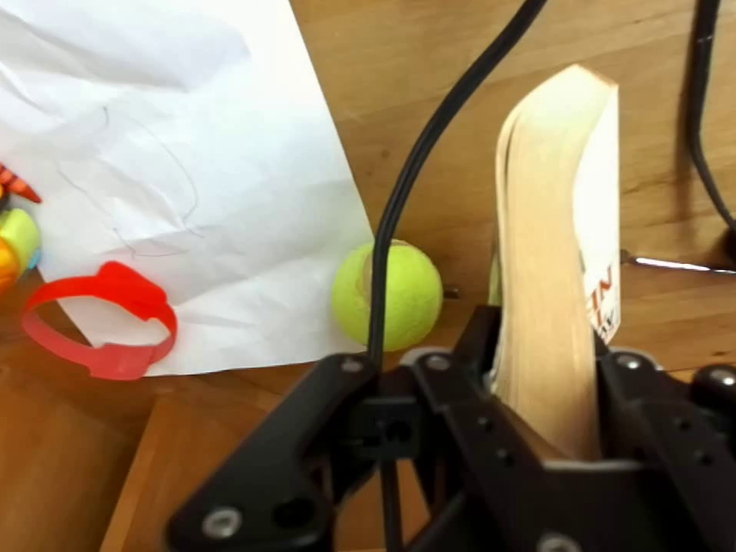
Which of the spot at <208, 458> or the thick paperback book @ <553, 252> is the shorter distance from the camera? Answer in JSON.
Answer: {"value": "thick paperback book @ <553, 252>"}
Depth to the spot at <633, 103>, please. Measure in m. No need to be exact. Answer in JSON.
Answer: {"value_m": 0.25}
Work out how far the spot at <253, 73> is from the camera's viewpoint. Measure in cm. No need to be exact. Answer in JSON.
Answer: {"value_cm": 26}
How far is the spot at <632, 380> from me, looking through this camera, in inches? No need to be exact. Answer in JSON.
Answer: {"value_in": 5}
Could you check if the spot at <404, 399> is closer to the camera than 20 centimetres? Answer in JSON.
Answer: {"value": true}
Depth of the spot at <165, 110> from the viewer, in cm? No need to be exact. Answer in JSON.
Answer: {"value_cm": 28}
